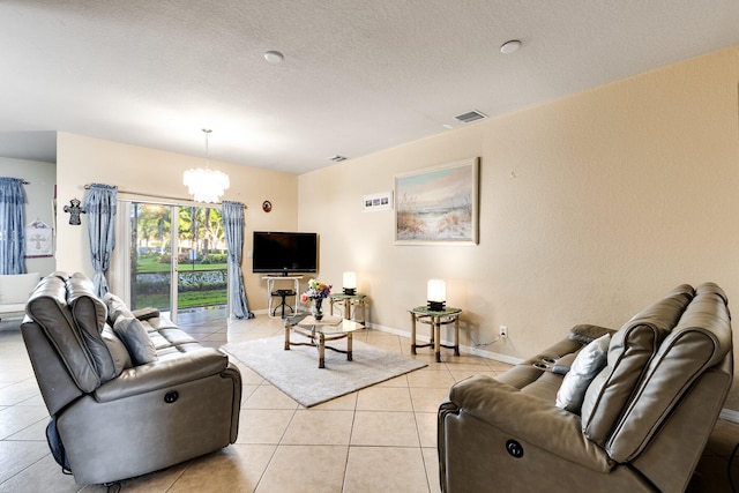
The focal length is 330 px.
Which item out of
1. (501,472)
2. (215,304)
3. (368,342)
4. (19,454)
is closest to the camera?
(501,472)

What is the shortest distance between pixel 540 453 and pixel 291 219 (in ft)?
19.6

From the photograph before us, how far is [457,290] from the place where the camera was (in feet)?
13.4

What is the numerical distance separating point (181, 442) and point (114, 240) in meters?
4.03

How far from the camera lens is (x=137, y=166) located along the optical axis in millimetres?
4898

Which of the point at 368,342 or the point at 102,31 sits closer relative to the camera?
the point at 102,31

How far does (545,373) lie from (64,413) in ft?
8.96

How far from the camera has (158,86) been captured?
2.99m

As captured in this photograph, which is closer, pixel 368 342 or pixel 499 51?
pixel 499 51

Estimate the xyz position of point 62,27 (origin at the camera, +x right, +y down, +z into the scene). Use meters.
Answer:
(-2.06, -1.47, 2.20)

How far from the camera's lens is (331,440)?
2203 millimetres

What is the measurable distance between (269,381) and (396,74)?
3027 millimetres

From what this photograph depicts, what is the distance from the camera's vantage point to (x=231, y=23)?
2.17 m

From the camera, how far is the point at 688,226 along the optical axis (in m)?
2.56

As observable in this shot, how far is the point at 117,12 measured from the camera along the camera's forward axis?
6.72 feet

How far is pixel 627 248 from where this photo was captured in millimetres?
2848

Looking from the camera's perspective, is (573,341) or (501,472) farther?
(573,341)

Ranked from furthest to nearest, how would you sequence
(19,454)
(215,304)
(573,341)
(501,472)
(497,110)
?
(215,304)
(497,110)
(573,341)
(19,454)
(501,472)

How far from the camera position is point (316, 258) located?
6.22 meters

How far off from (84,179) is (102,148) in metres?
0.49

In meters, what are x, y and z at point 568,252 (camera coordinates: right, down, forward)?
(1.94, 0.06, 3.18)

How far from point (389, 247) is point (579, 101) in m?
2.85

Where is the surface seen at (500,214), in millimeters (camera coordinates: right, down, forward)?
(1476, -364, 3682)
